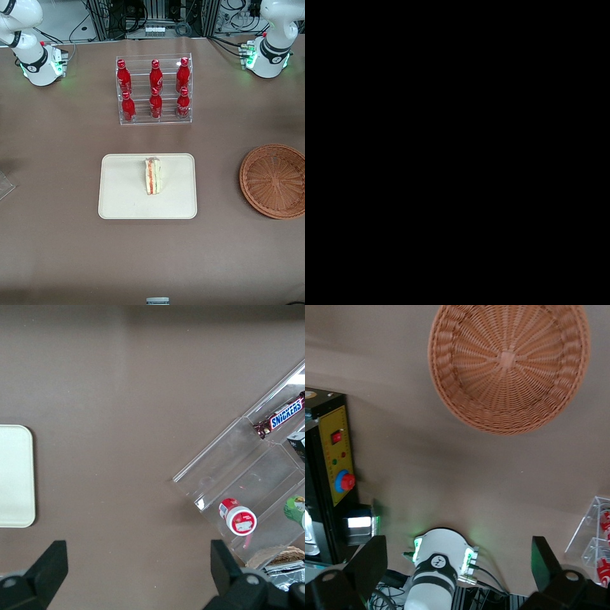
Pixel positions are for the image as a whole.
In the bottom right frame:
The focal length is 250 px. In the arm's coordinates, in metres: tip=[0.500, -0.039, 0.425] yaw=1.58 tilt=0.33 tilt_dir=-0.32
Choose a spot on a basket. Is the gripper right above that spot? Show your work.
Basket: pixel (509, 365)
Going straight down, the gripper lands at: (493, 397)
Offset right in the image ≈ 0.031 m
Offset up in the image ≈ 0.064 m
Image right, in the arm's axes = (cos(yaw), sin(yaw)) = (cos(1.58), sin(1.58)) = (-0.009, 1.000)
Image up, in the arm's axes = (-sin(yaw), cos(yaw)) = (-1.000, -0.009)
Move = offset right × image right + offset up × image up = 0.031 × (-0.009, 1.000) + 0.064 × (-1.000, -0.009) = (-0.064, 0.030) m
Goal = tip + move = (0.500, -0.039) + (-0.064, 0.030) = (0.436, -0.009) m
Distance to move = √((-0.064)² + 0.030²) = 0.071 m
Lined up (within 0.02 m)? 0.071 ≥ 0.02, so no
